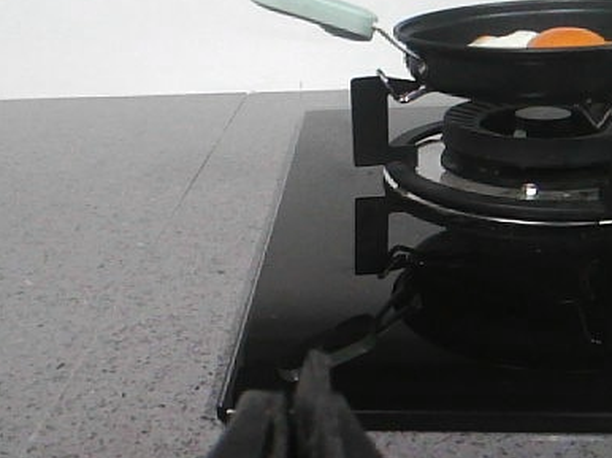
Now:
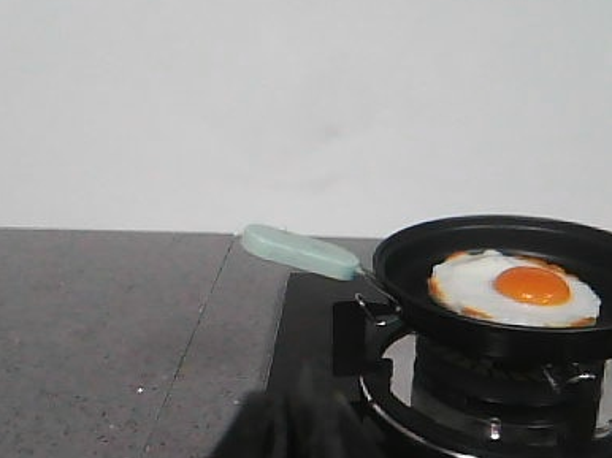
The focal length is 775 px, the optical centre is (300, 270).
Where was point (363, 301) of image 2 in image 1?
[385, 77]
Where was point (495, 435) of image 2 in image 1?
[531, 196]
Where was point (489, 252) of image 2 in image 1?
[518, 32]
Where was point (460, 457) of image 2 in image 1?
[497, 220]
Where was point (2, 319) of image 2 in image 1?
[9, 159]
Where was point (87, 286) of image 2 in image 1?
[96, 133]
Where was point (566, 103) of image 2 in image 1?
out of view
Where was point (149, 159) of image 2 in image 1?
[154, 13]
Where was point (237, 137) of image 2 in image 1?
out of view
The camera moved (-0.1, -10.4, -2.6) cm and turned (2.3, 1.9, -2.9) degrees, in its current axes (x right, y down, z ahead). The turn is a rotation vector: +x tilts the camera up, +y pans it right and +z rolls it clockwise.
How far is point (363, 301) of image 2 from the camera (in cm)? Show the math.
In image 1: (385, 77)
Lens distortion: small
With the camera's turn undone = (385, 77) rotated by (-2.3, -1.9, 2.9) degrees = (367, 114)
Shift in y = 114 − 301 = -187 px
Pixels from centre = 114 − 270 = -156 px
Depth = (focal length × move down − pixels from centre × move ahead) / shift = (775 × (-10.4) − (-156) × (-2.6)) / (-187) = (-8060 − 405.6) / (-187) = -8465.6 / (-187) = 45.3 cm
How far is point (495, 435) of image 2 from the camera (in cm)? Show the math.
In image 1: (531, 196)
Lens distortion: small
With the camera's turn undone = (531, 196) rotated by (-2.3, -1.9, 2.9) degrees = (505, 239)
Shift in y = 239 − 435 = -196 px
Pixels from centre = 239 − 270 = -31 px
Depth = (focal length × move down − pixels from centre × move ahead) / shift = (775 × (-10.4) − (-31) × (-2.6)) / (-196) = (-8060 − 80.6) / (-196) = -8140.6 / (-196) = 41.5 cm
